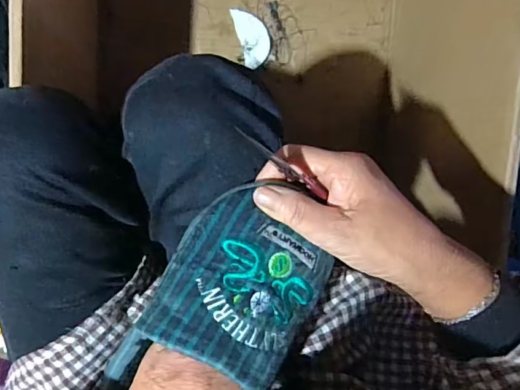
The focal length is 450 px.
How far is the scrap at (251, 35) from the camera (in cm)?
68.7
